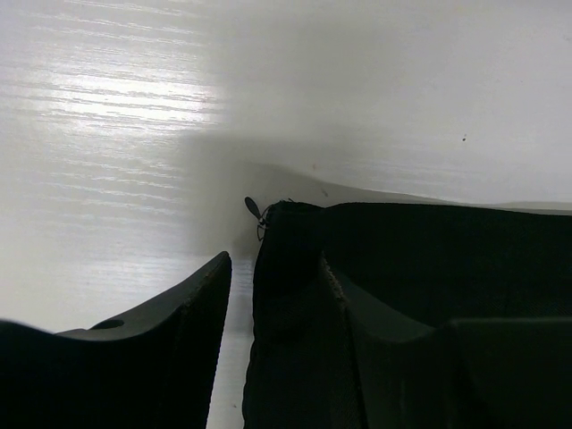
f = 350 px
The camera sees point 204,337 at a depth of 99 millimetres.
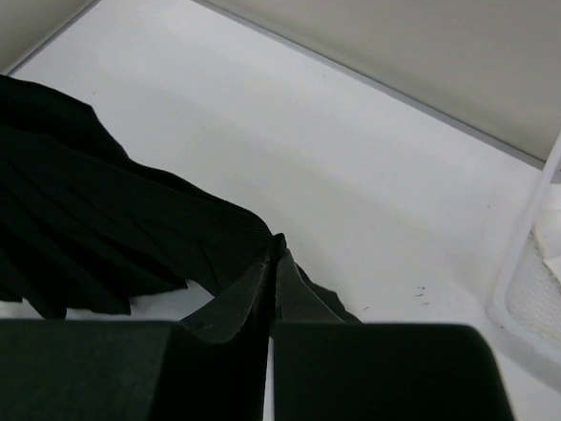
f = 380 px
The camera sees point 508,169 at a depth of 609 millimetres.
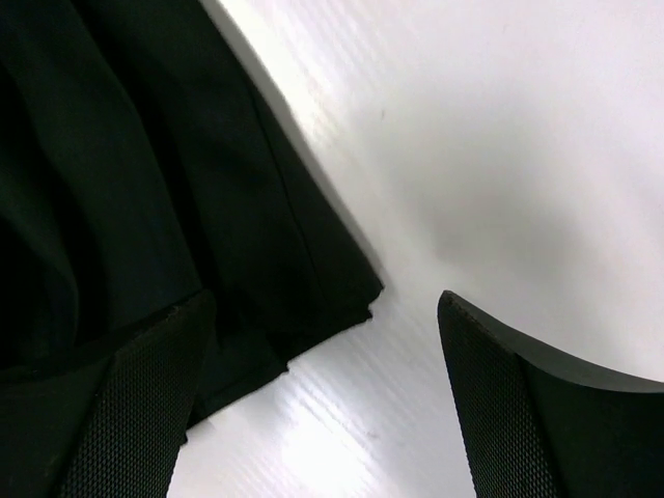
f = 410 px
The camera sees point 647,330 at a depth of 170 millimetres.
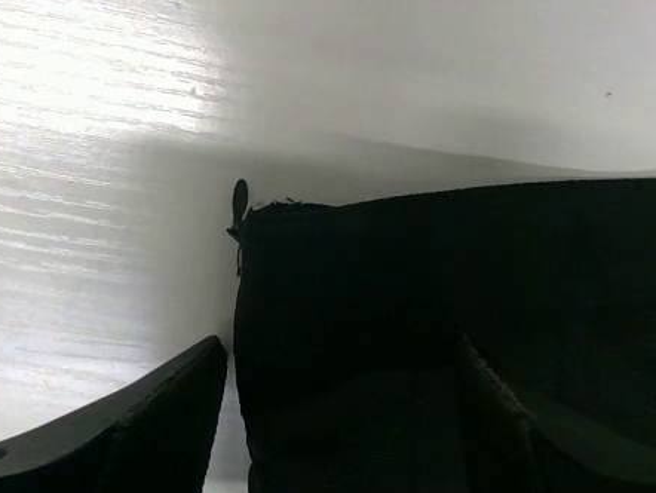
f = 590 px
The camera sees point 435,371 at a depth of 153 millimetres.
